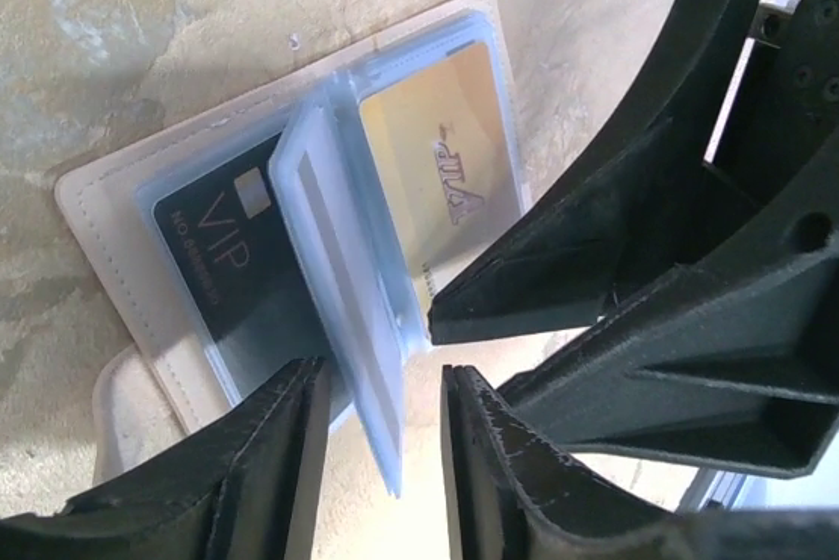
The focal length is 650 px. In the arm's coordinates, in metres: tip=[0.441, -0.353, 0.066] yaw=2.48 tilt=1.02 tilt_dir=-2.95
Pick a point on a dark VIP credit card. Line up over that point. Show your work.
Dark VIP credit card: pixel (218, 218)
Spot straight below the gripper: (359, 368)
Offset right in the image: about -0.015 m
Offset up in the image: about 0.034 m
Image right, in the arm's axes = (cos(yaw), sin(yaw)) = (cos(2.48), sin(2.48)) = (-0.789, 0.614)
Image up, in the arm's axes = (-sin(yaw), cos(yaw)) = (-0.614, -0.789)
Move = offset right * image right + offset up * image up = -0.015 * (-0.789, 0.614) + 0.034 * (-0.614, -0.789) = (-0.009, -0.036) m
Target = tip + move = (0.441, -0.353) + (-0.009, -0.036) = (0.432, -0.389) m
Distance to move = sqrt((-0.009)^2 + (-0.036)^2) = 0.037 m
Lined up to begin with (within 0.02 m)? 0.037 >= 0.02, so no
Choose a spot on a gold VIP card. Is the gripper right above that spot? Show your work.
Gold VIP card: pixel (433, 118)
Spot straight below the gripper: (359, 368)
Offset right in the image: about 0.050 m
Offset up in the image: about 0.062 m
Image right, in the arm's axes = (cos(yaw), sin(yaw)) = (cos(2.48), sin(2.48)) = (-0.789, 0.614)
Image up, in the arm's axes = (-sin(yaw), cos(yaw)) = (-0.614, -0.789)
Move = offset right * image right + offset up * image up = 0.050 * (-0.789, 0.614) + 0.062 * (-0.614, -0.789) = (-0.078, -0.018) m
Target = tip + move = (0.441, -0.353) + (-0.078, -0.018) = (0.363, -0.371) m
Distance to move = sqrt((-0.078)^2 + (-0.018)^2) = 0.080 m
Lined up (within 0.02 m)? 0.080 >= 0.02, so no
